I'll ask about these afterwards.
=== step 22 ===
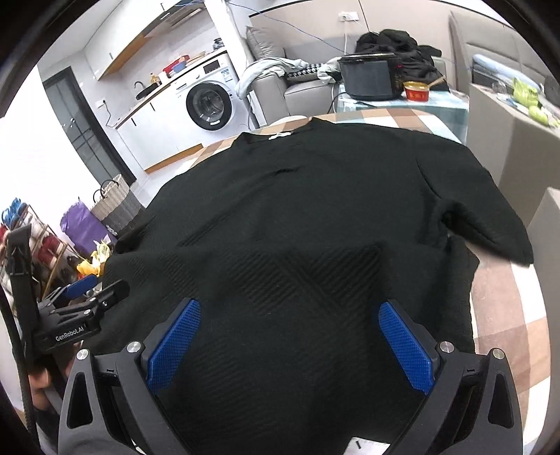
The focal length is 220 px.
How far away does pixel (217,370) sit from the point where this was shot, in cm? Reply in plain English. Close to 16.4 centimetres.
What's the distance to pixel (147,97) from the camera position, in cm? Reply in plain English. It's roughly 160.8 centimetres from the lens.
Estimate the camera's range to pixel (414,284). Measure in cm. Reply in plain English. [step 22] Pixel (414,284) sits about 14.8 centimetres away.
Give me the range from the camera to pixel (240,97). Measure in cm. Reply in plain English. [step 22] Roughly 132.9 centimetres from the viewpoint.
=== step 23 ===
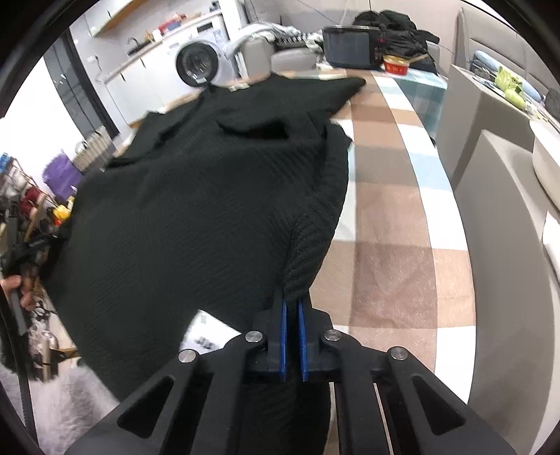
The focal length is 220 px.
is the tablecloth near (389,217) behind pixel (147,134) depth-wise No
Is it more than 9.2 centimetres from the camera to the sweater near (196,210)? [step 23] Yes
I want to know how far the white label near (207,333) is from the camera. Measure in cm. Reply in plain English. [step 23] I'd say 14.0 centimetres.
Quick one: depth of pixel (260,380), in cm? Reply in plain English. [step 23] It's 6.7 centimetres away.
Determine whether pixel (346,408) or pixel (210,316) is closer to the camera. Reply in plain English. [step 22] Pixel (346,408) is in front.
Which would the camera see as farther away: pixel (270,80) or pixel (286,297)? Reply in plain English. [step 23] Pixel (270,80) is the more distant one.
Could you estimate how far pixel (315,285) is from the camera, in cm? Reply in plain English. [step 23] I'd estimate 15.2 centimetres.
